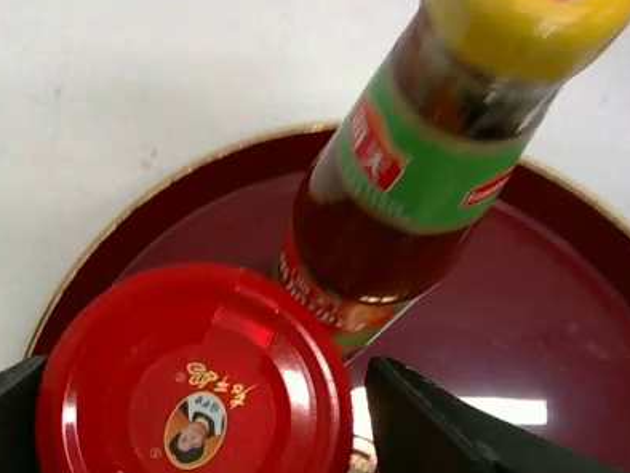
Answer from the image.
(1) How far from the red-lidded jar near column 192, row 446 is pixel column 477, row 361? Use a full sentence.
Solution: Measured point to point, pixel column 477, row 361 and the red-lidded jar near column 192, row 446 are 0.187 meters apart.
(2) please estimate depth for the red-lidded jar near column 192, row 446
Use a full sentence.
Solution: The range from the camera to the red-lidded jar near column 192, row 446 is 0.120 meters.
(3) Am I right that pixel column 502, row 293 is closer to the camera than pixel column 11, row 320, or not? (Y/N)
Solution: N
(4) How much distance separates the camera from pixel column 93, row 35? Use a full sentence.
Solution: From the viewpoint of this photo, pixel column 93, row 35 is 0.317 meters away.
